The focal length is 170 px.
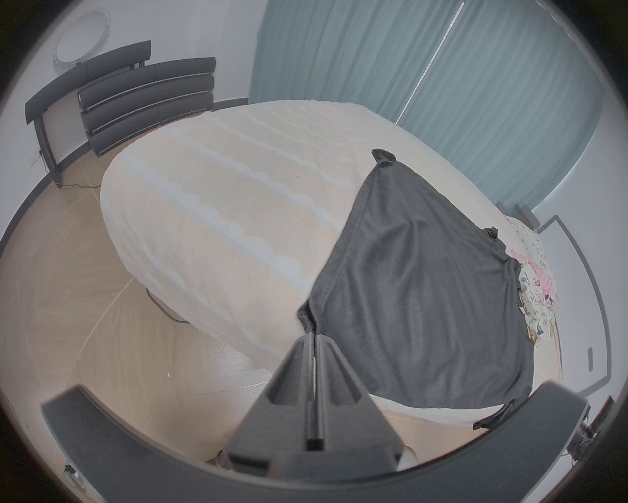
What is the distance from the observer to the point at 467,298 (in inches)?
7.17

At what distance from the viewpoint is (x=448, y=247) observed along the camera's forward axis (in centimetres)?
22.5

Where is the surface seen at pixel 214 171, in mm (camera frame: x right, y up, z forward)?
(-114, 92, 167)

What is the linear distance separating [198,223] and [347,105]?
3.516 feet

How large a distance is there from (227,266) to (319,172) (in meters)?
0.175

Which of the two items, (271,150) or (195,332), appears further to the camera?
(195,332)

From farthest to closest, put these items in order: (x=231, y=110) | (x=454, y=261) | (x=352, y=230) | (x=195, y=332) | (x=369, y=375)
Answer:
(x=195, y=332) > (x=231, y=110) > (x=454, y=261) > (x=352, y=230) > (x=369, y=375)

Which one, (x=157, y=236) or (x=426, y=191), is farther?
(x=426, y=191)

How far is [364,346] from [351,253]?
0.081 m

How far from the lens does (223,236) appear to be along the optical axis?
0.437 ft

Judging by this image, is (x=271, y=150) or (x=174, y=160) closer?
(x=174, y=160)

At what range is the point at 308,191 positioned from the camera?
7.61 inches

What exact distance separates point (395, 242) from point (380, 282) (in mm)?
58

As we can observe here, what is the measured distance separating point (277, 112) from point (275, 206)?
0.325 m

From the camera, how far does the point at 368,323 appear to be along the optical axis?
5.05 inches

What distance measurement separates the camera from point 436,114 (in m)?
0.978

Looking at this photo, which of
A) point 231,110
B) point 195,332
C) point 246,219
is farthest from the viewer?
point 195,332

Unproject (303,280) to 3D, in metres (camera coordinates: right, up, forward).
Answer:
(-0.007, -0.024, 0.135)

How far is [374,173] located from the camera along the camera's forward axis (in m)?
0.247

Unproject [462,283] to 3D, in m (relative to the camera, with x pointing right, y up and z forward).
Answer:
(0.215, -0.046, 0.194)

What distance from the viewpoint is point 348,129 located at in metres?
0.398

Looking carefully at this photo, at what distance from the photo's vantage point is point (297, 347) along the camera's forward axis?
3.14 inches

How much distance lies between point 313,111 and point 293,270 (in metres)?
0.507
